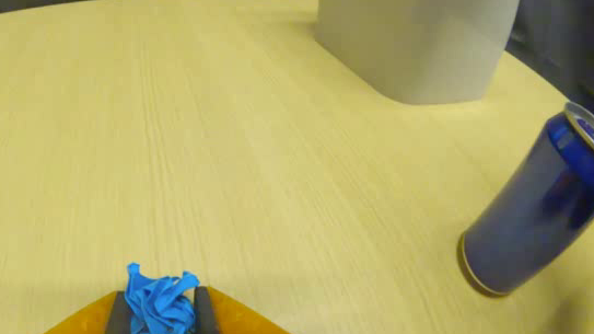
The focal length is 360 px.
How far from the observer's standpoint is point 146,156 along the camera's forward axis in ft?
0.728

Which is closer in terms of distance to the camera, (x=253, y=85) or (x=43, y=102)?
(x=43, y=102)

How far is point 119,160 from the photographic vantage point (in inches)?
8.39

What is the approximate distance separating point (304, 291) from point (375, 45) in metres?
0.292

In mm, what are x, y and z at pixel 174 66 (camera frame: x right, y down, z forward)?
(-120, -118, 328)

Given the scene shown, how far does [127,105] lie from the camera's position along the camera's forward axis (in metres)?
0.262

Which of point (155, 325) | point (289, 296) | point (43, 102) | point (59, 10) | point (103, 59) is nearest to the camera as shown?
point (155, 325)

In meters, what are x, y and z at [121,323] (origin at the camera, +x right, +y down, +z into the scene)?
(-0.058, 0.068, 0.107)

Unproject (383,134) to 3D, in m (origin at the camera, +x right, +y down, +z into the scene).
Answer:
(0.079, -0.030, 0.306)

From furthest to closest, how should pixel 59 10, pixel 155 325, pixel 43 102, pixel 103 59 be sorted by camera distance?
pixel 59 10 → pixel 103 59 → pixel 43 102 → pixel 155 325

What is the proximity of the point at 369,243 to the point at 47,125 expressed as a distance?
0.256m

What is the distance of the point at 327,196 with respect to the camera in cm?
23.2

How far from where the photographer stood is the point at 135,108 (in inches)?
10.24

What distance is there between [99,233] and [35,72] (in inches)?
9.87

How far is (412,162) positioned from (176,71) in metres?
0.242

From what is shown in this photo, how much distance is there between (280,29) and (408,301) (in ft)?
1.385

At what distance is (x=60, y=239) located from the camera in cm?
15.6

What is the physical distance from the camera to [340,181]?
0.809 feet

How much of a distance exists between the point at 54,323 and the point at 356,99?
0.322 meters

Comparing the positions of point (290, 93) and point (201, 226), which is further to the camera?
point (290, 93)

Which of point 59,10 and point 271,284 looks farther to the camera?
point 59,10

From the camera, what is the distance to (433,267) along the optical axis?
20.6 cm

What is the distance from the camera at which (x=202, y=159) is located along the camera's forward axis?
23.2cm
